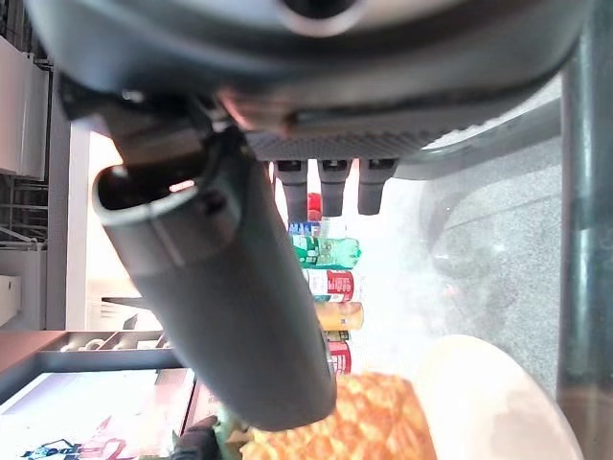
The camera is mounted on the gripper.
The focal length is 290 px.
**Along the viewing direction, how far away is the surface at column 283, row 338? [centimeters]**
7.8 centimeters or so.

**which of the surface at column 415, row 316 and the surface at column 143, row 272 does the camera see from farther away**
The surface at column 415, row 316 is deeper.

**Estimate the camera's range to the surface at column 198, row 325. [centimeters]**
6.8 centimeters or so.

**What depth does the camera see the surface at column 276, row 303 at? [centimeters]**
Roughly 7.2 centimeters from the viewpoint.

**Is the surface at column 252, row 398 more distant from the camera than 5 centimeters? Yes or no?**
Yes.

